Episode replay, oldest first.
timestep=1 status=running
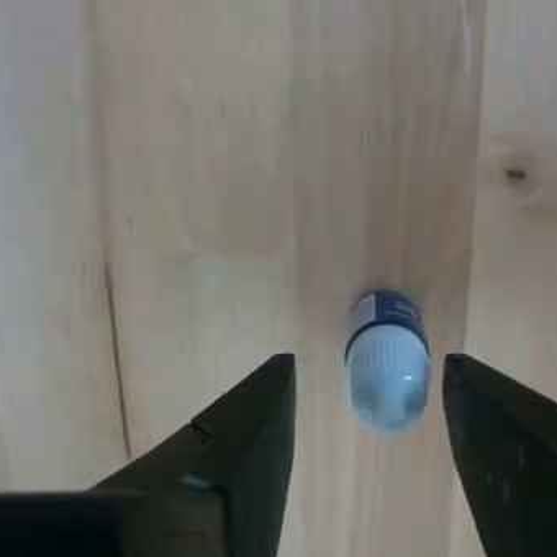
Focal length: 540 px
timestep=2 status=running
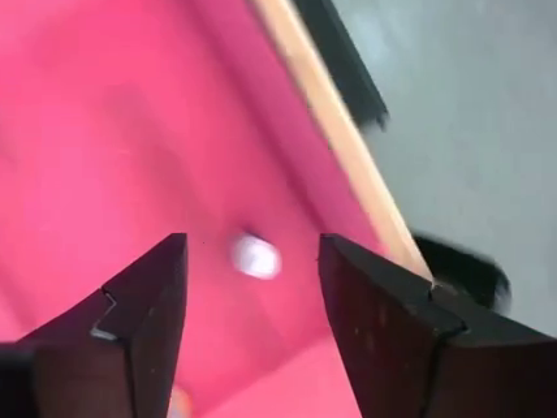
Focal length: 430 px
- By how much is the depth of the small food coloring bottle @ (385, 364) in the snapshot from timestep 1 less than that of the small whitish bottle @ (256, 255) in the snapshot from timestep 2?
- 9.5 centimeters
